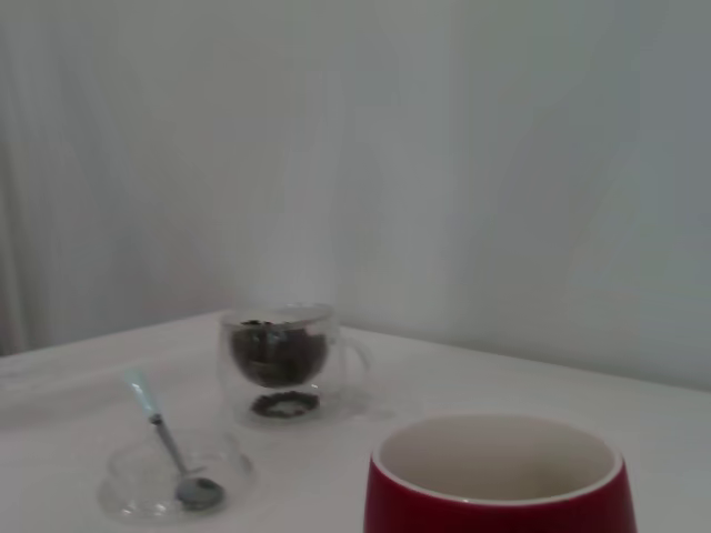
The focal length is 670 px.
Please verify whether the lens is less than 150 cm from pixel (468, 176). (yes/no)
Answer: Yes.
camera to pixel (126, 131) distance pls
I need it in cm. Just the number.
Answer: 102.2
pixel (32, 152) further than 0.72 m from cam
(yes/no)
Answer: Yes.
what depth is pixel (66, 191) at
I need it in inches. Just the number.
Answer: 47.2
